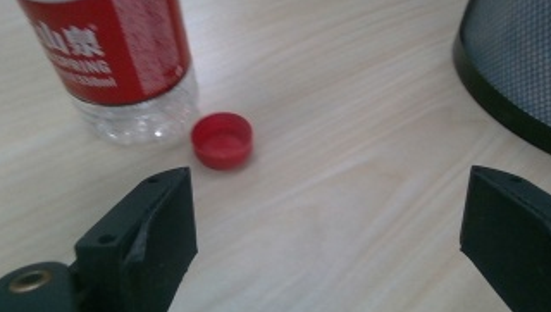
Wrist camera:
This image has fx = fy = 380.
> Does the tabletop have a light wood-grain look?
Yes, it does.
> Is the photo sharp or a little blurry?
The photo is a little soft and blurry.
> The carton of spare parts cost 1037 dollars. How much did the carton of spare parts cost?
The carton of spare parts cost 1037 dollars.
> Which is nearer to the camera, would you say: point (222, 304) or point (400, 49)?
Point (222, 304).
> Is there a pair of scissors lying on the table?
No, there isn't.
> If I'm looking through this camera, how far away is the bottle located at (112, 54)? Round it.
16 centimetres.
